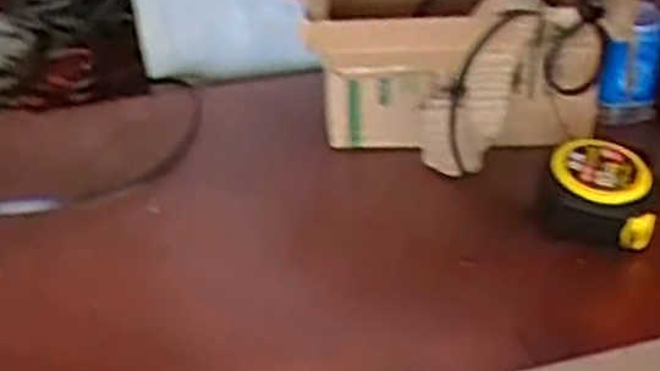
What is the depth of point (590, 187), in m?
0.637
